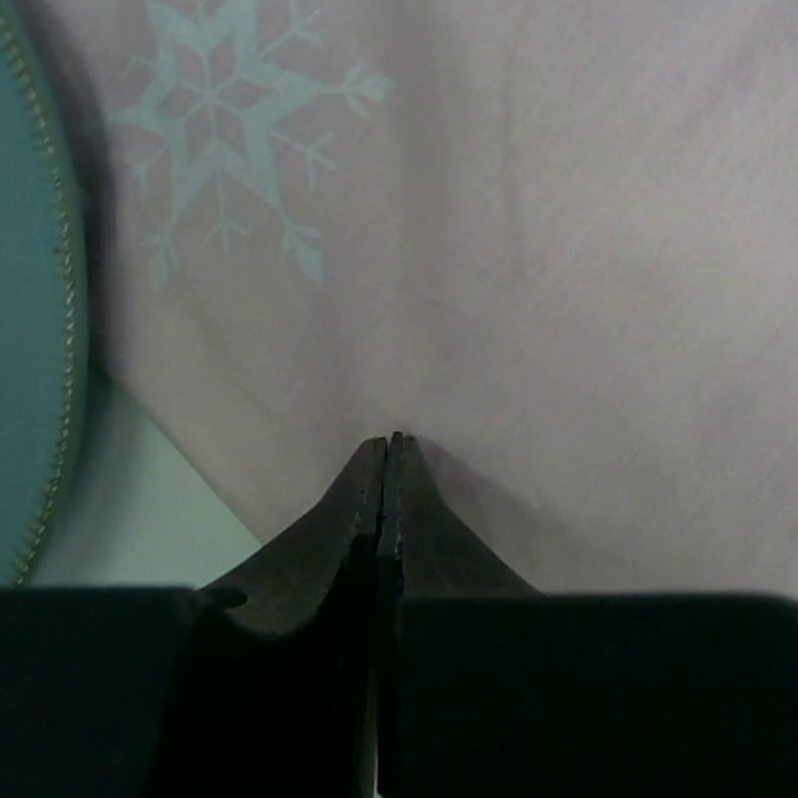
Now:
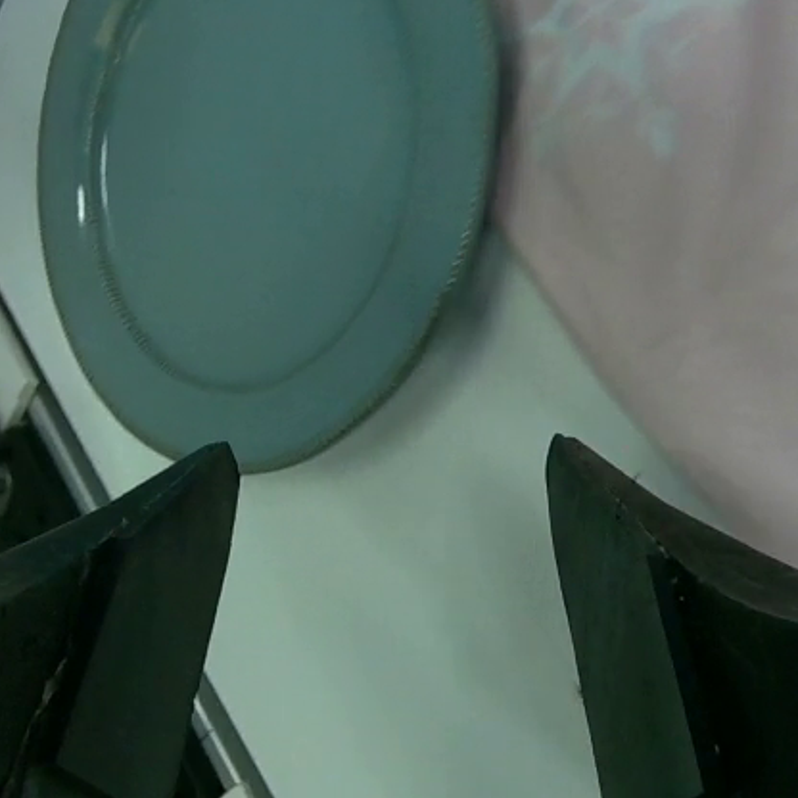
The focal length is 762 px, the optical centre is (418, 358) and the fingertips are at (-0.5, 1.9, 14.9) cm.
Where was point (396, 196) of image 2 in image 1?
out of view
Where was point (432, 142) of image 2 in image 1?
out of view
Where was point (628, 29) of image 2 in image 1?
[250, 124]
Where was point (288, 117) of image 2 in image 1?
out of view
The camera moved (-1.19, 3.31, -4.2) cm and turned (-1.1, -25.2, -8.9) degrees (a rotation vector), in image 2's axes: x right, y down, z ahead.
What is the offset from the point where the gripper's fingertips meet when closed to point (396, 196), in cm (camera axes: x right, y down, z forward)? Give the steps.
In image 1: out of view, so can't triangulate
Depth ≈ 21.5 cm
Right of the camera = (x − centre x) × depth / focal length = (396 − 418) × 21.5 / 762 = -0.6 cm
Down from the camera = (y − centre y) × depth / focal length = (196 − 358) × 21.5 / 762 = -4.6 cm
Offset = (right, down, depth) − fingertips = (-0.6, -4.6, 21.5) − (-0.5, 1.9, 14.9) = (-0.1, -6.5, 6.6) cm
Between the fingers? no
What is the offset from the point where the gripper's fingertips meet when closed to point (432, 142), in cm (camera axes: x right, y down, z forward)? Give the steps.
In image 1: out of view, so can't triangulate
Depth ≈ 20.3 cm
Right of the camera = (x − centre x) × depth / focal length = (432 − 418) × 20.3 / 762 = 0.4 cm
Down from the camera = (y − centre y) × depth / focal length = (142 − 358) × 20.3 / 762 = -5.8 cm
Offset = (right, down, depth) − fingertips = (0.4, -5.8, 20.3) − (-0.5, 1.9, 14.9) = (0.9, -7.7, 5.4) cm
Between the fingers? no
